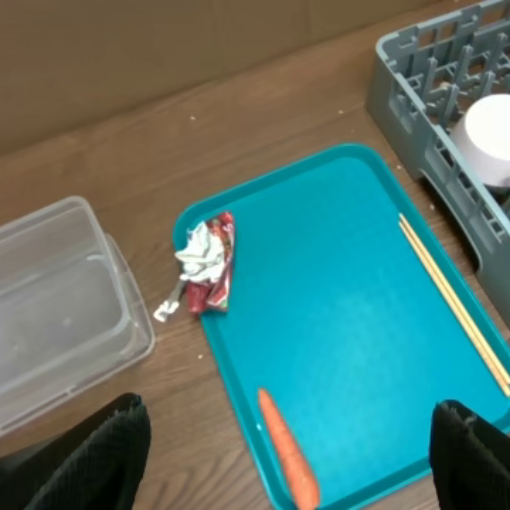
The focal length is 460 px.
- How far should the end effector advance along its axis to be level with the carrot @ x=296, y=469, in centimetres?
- Close to 24.7 centimetres.
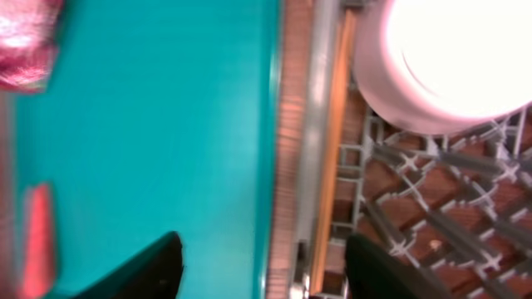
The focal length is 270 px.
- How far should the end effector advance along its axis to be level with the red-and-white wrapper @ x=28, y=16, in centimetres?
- Close to 22.3 centimetres.
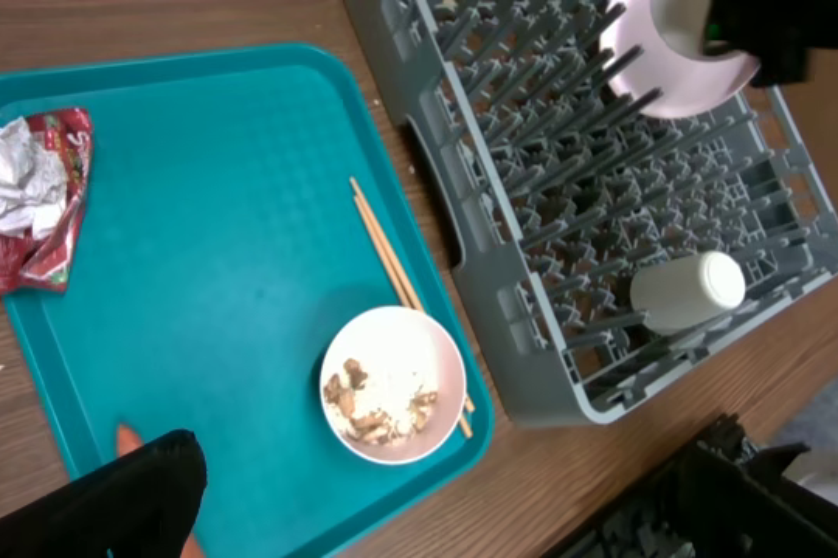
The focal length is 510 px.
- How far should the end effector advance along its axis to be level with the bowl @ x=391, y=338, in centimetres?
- Close to 28.9 centimetres.
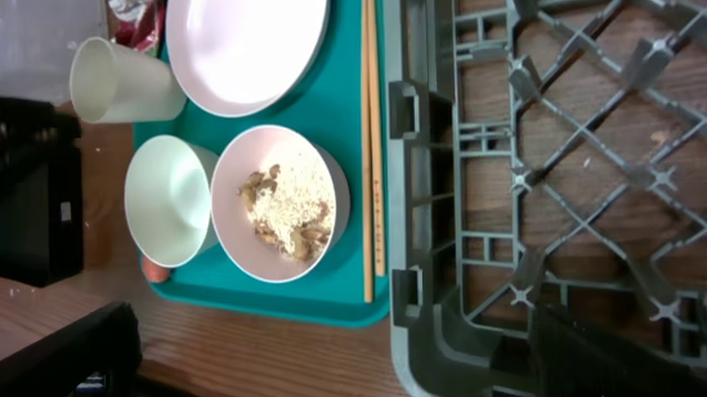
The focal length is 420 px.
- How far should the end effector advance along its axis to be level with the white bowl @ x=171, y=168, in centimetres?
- Close to 30.6 centimetres.
